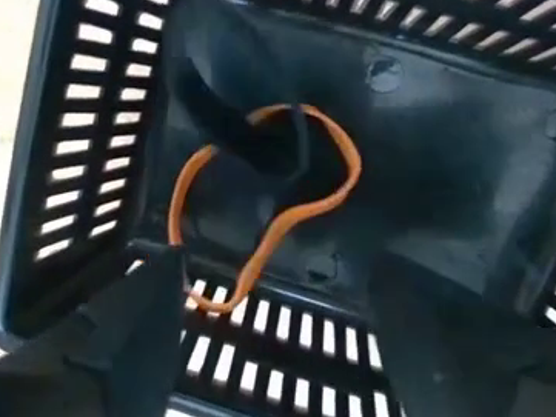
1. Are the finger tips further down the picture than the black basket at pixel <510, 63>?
Yes
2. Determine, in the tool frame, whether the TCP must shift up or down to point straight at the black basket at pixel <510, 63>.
Up
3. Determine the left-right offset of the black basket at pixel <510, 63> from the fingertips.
Right 6.4 cm
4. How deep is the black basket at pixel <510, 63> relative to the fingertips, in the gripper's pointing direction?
4.2 cm
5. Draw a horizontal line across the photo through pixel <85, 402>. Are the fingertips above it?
Yes
